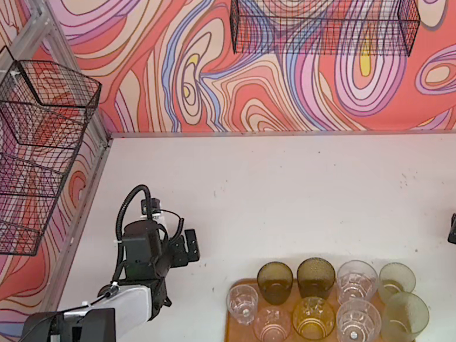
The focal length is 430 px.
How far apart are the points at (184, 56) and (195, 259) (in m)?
0.518
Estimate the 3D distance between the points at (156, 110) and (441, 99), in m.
0.795
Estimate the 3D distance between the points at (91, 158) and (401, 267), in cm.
89.5
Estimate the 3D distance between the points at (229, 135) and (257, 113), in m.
0.117
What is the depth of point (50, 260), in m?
1.009
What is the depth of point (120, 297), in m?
0.591
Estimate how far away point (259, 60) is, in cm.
109.0
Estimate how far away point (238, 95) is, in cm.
117.4
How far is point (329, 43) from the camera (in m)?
1.064
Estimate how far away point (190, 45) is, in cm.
105.7
